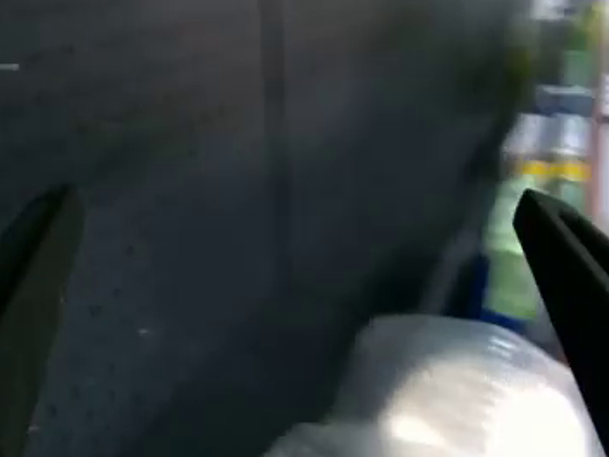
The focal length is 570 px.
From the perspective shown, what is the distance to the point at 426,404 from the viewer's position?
0.211 m

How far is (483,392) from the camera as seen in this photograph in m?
0.214

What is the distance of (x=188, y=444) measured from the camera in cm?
45.5

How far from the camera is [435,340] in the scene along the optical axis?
240 mm

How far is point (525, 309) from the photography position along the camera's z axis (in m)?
0.562

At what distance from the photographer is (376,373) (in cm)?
23.0

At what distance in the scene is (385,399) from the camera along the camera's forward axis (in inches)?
8.51

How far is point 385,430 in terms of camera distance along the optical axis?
20.1 centimetres

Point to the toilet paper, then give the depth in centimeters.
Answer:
(451, 428), 20.1 centimeters
